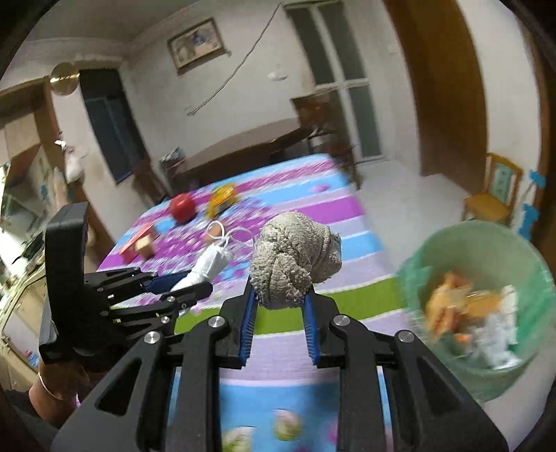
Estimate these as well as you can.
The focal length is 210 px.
Hey, which is nearer the camera, the surface at (388, 179) or the surface at (112, 212)?
surface at (112, 212)

How far is the surface at (280, 84) from me, looking through this camera in centimeters?
183

Depth to the surface at (316, 137), please. (in centimeters)
207

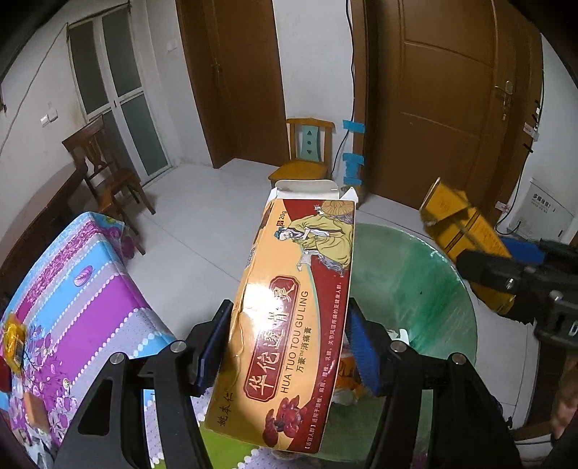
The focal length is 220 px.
Hey, which is nearer the camera, the surface at (209, 198) or the surface at (361, 198)?
surface at (361, 198)

How far is the surface at (182, 120) from me, looking through this camera in centimeters?
162

Depth to the surface at (166, 136), please. (in centimeters)
179

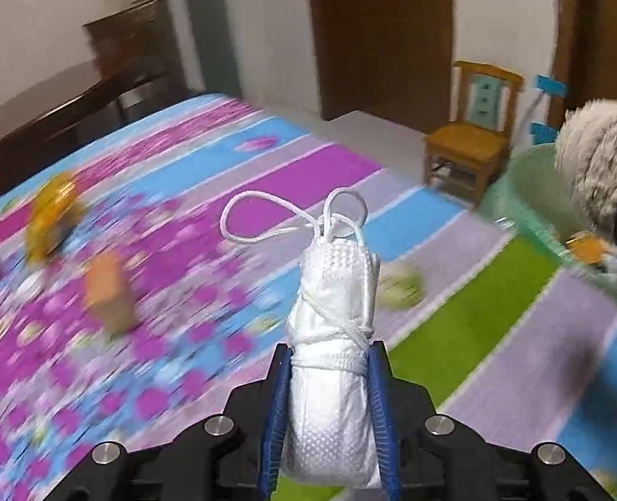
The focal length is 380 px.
Hey, which is nearer the camera, the surface at (417, 345) or the surface at (123, 51)?
surface at (417, 345)

How far is the surface at (240, 70) from me, looking through this camera in centimeters?
225

Depth to the surface at (457, 4), please. (in centimeters)
110

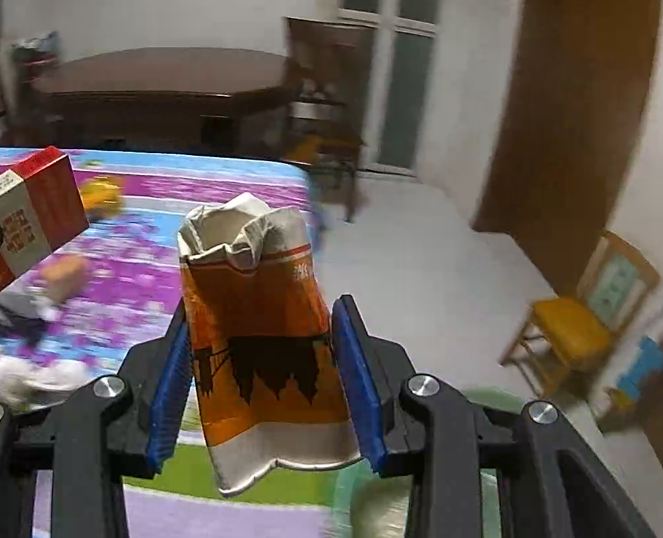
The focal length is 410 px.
Hey, which is nearer the camera, the surface at (236, 8) or the surface at (612, 242)?
surface at (612, 242)

How far is the surface at (287, 143) from me, looking through this camera in centimeters?
170

Depth to the surface at (24, 307), please. (in centimeters)
30

